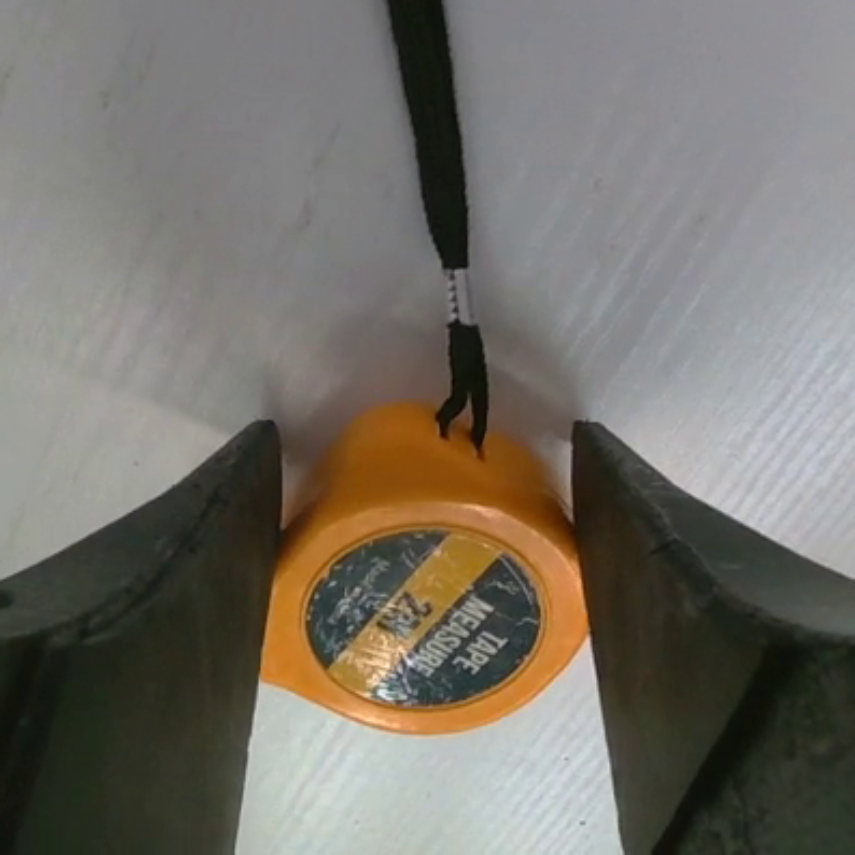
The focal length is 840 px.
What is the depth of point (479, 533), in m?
0.13
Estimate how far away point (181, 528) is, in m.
0.10
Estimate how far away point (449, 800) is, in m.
0.20
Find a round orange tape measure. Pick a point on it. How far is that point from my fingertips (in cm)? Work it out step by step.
Where the fingertips would meet: pixel (426, 444), depth: about 14.9 cm
Round orange tape measure: pixel (425, 597), depth: about 13.2 cm
Ahead = object depth - fingertip depth = 13.2 - 14.9 = -1.7 cm
Right of the fingertips: about 0.0 cm
Down from the fingertips: about 2.2 cm
Total distance = sqrt(ahead^2 + right^2 + down^2) = sqrt((-1.7)^2 + 0.0^2 + 2.2^2) = 2.8 cm
